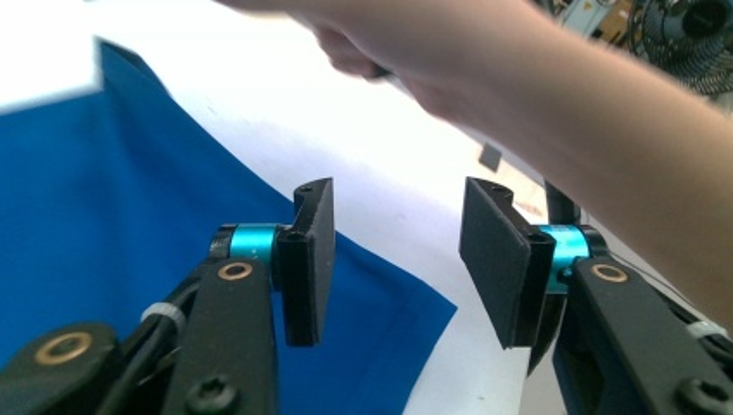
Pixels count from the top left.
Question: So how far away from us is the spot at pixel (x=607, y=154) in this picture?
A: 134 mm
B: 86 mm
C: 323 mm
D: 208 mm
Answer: A: 134 mm

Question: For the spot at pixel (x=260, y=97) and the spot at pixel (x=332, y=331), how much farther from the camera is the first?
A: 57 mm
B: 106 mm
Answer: B: 106 mm

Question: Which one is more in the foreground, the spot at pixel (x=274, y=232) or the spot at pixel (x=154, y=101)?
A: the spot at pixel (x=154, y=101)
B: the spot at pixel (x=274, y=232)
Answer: B: the spot at pixel (x=274, y=232)

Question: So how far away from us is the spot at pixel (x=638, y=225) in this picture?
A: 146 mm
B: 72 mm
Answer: A: 146 mm

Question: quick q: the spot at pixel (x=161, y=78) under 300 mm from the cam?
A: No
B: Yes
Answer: B: Yes

